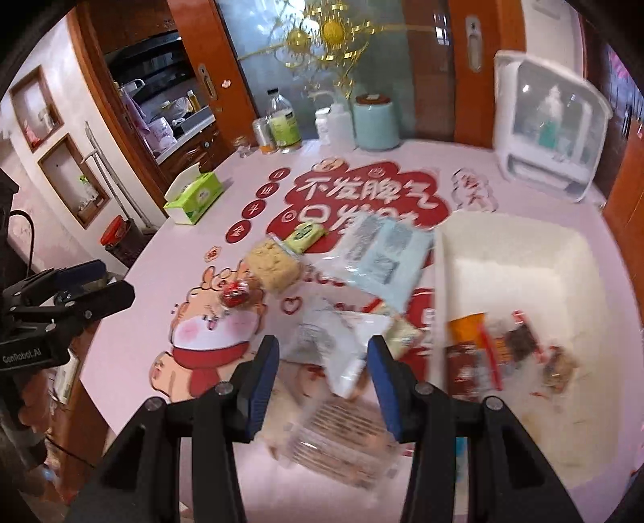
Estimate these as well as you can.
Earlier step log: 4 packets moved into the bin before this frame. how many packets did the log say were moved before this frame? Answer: 4 packets
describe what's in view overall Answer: A table with a pink, cartoon-printed cover holds a pile of small packaged items, with a white bin on the right containing a few more packets. Bottles, a teal canister and a green tissue box sit toward the back. Black robot grippers reach in from the bottom and left edges.
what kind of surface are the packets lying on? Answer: They're on a table with a pink cover printed with red Chinese characters and a cartoon figure.
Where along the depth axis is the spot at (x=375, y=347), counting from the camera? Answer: Around 10.8 cm.
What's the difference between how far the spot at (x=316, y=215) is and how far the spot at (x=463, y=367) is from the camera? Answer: Close to 22.5 cm.
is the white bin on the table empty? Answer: No, there are a few packets in it.
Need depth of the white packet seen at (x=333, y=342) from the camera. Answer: Depth: 23.8 cm.
